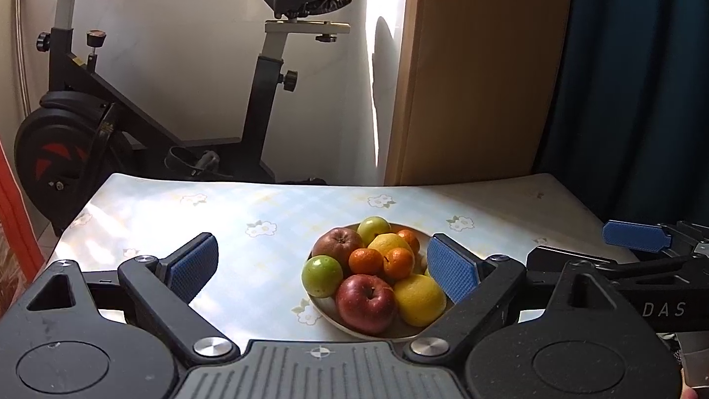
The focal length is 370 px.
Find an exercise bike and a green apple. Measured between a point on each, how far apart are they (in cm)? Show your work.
Exercise bike: pixel (85, 134), depth ≈ 85.9 cm
Green apple: pixel (321, 276), depth ≈ 36.7 cm
Offset across the image ≈ 66.8 cm
Depth offset = 85.9 − 36.7 = 49.2 cm
Distance = √(offset across the image² + depth offset²) = √(66.8² + 49.2²) = 83.0 cm
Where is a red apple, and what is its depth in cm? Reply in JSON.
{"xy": [365, 299], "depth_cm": 34.4}
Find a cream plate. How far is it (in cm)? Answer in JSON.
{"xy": [400, 332], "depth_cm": 35.7}
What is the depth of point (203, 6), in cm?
104.8
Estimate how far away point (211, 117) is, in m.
1.213
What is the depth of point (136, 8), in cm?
101.9
